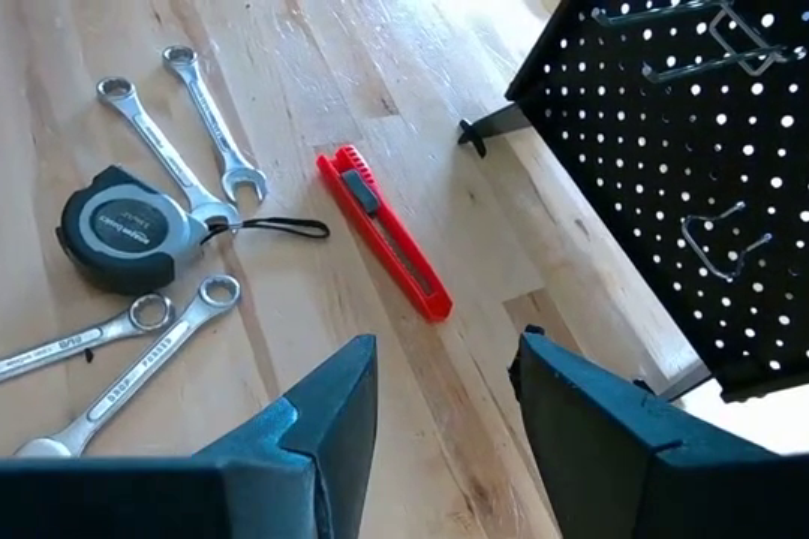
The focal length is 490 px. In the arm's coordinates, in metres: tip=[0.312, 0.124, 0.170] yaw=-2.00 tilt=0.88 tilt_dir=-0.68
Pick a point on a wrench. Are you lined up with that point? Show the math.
Wrench: pixel (63, 443)
Going straight down, the gripper lands at: (327, 455)
Error right in the image ≈ -0.127 m
Error up in the image ≈ -0.001 m
Image right, in the arm's axes = (cos(yaw), sin(yaw)) = (cos(-2.00), sin(-2.00)) = (-0.416, -0.909)
Image up, in the arm's axes = (-sin(yaw), cos(yaw)) = (0.909, -0.416)
Move = error right × image right + error up × image up = -0.127 × (-0.416, -0.909) + (-0.001) × (0.909, -0.416) = (0.052, 0.116) m
Target = tip + move = (0.312, 0.124) + (0.052, 0.116) = (0.364, 0.240) m
Distance to move = √(0.052² + 0.116²) = 0.127 m
Lined up (within 0.02 m)? 0.127 ≥ 0.02, so no
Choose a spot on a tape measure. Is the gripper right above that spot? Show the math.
Tape measure: pixel (131, 237)
Going straight down, the gripper lands at: (327, 455)
Error right in the image ≈ -0.117 m
Error up in the image ≈ 0.100 m
Image right, in the arm's axes = (cos(yaw), sin(yaw)) = (cos(-2.00), sin(-2.00)) = (-0.416, -0.909)
Image up, in the arm's axes = (-sin(yaw), cos(yaw)) = (0.909, -0.416)
Move = error right × image right + error up × image up = -0.117 × (-0.416, -0.909) + 0.100 × (0.909, -0.416) = (0.140, 0.065) m
Target = tip + move = (0.312, 0.124) + (0.140, 0.065) = (0.452, 0.189) m
Distance to move = √(0.140² + 0.065²) = 0.154 m
Lined up (within 0.02 m)? 0.154 ≥ 0.02, so no
